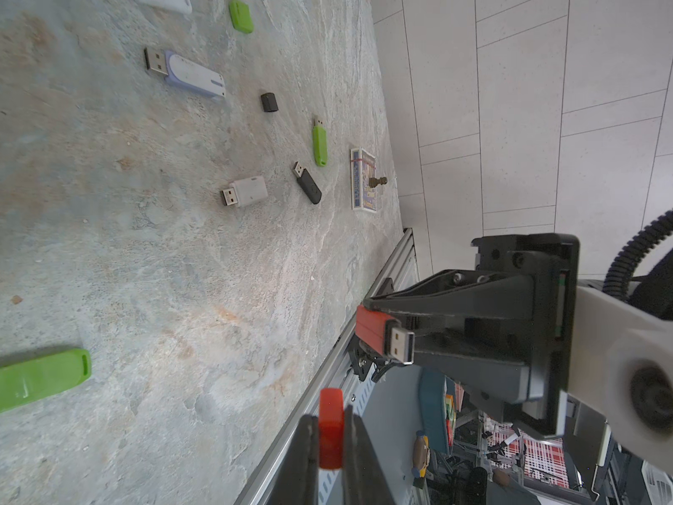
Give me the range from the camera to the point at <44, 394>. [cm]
~12.7 centimeters
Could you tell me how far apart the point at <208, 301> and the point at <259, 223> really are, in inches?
~3.2 inches
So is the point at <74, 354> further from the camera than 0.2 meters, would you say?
No
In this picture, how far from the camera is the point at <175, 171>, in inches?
~7.7 inches
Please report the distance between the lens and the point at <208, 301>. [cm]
~21.3 centimeters
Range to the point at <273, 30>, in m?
~0.291 meters
